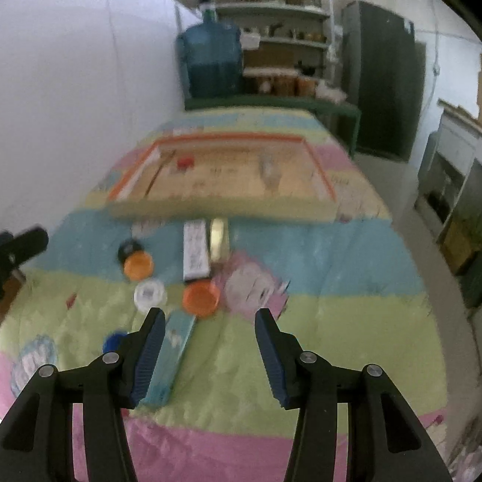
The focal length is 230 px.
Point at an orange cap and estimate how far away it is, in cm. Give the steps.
Position in the image: (200, 298)
Opposite edges: (182, 296), (219, 299)
Size in the image = √((219 - 182)² + (299 - 296)²) = 37 px
Physical size ≈ 3.2 cm
Distance from the camera = focal length × physical size / size in the image = 230 × 3.2 / 37 = 19.9 cm
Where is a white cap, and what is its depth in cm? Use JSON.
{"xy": [149, 294], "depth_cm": 20.1}
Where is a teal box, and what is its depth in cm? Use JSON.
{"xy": [171, 356], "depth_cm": 16.0}
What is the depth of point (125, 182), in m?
0.327
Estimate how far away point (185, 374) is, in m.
0.159
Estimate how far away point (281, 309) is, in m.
0.190
